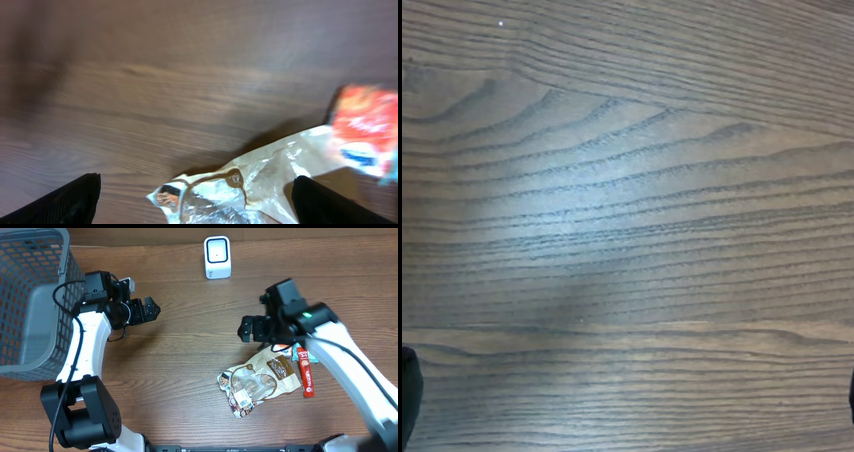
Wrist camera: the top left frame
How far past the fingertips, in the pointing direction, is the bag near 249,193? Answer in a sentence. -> Counting only the direction the gripper points, the bag near 249,193 is ahead of the jaw tips by 9.4 cm.
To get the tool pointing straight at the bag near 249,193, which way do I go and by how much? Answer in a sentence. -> To center the bag near 249,193 on the tool axis, the gripper moves 5.8 cm right and 10.4 cm down.
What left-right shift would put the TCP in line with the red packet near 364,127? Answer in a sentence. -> Taken left-right from the claw, the red packet near 364,127 is located 14.9 cm right.
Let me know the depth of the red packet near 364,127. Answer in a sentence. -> The camera is separated from the red packet near 364,127 by 17.8 cm.
